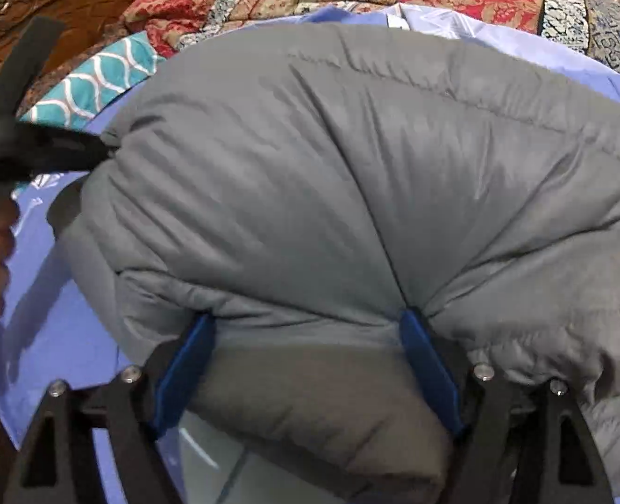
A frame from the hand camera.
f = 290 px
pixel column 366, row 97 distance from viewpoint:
0.084 meters
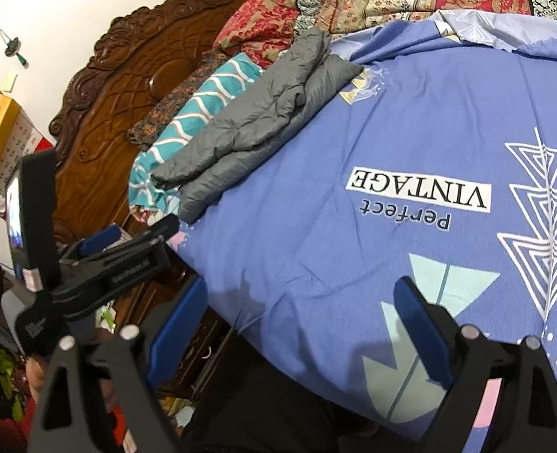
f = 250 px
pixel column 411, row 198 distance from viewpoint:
0.220 meters
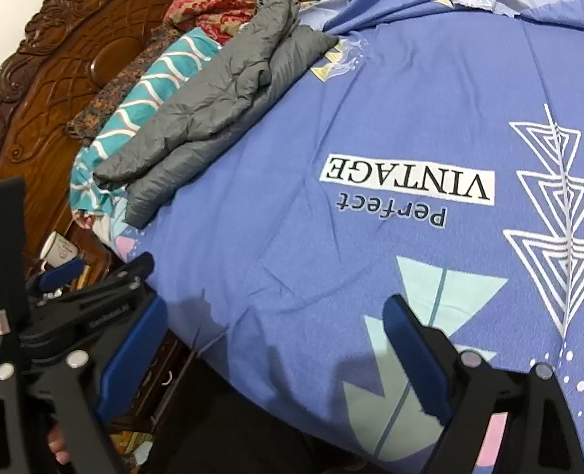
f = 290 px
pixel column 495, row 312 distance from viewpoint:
0.154 meters
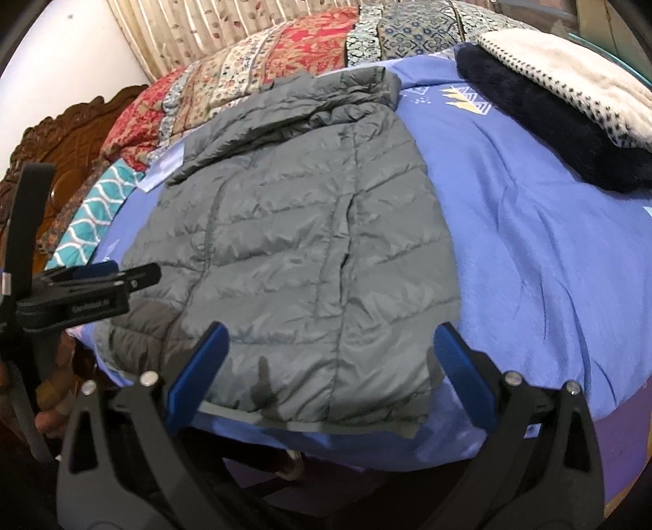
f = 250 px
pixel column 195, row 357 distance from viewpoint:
0.077 meters
